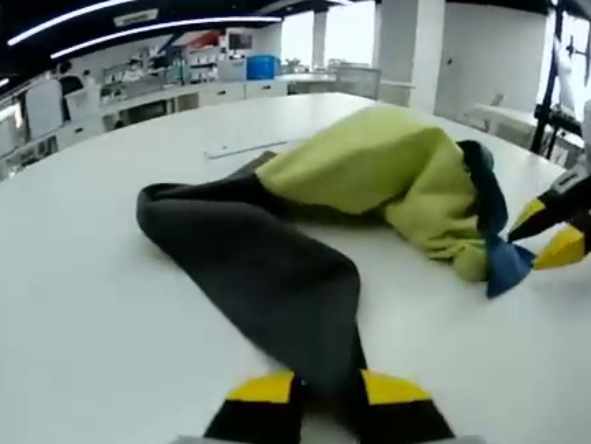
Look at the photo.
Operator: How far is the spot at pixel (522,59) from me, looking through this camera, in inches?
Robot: around 120.6 inches
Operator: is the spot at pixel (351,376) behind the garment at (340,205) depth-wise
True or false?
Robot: false
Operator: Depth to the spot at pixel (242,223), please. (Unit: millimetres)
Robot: around 188 millimetres
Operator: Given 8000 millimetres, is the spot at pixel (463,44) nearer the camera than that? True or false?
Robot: true
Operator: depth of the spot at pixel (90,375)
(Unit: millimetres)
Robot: around 118 millimetres
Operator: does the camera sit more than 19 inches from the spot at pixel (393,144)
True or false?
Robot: false
